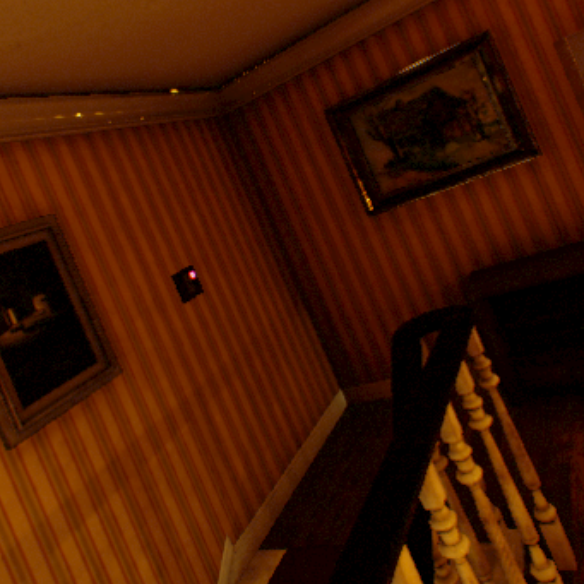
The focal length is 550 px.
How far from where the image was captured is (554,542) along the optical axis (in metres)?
2.80

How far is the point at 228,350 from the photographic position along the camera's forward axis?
13.7ft

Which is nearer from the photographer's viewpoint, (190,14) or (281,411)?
(190,14)

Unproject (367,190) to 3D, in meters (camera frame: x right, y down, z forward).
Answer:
(0.63, -0.88, 4.62)

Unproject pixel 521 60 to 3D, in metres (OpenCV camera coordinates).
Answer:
(1.66, -1.69, 3.83)

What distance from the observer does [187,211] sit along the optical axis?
416cm

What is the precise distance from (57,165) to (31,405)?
1405mm

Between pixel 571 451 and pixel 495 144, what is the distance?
2110mm

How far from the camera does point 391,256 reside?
4770 millimetres

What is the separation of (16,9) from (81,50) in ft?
2.23

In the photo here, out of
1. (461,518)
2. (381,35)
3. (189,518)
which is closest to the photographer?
(461,518)

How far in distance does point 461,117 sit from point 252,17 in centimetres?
181

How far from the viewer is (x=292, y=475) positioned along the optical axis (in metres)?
4.45

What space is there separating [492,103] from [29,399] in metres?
3.59

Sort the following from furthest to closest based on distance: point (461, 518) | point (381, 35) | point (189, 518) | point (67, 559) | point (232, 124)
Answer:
1. point (232, 124)
2. point (381, 35)
3. point (189, 518)
4. point (67, 559)
5. point (461, 518)

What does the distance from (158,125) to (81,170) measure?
961 mm

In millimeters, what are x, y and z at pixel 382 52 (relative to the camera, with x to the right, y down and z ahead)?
(724, -1933, 4178)

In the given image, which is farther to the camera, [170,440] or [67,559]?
[170,440]

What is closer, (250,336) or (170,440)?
(170,440)

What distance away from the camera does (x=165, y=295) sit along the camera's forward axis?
375 cm

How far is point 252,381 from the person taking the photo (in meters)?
4.34

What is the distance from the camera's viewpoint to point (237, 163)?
4933 millimetres

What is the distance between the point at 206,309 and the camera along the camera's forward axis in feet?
13.4
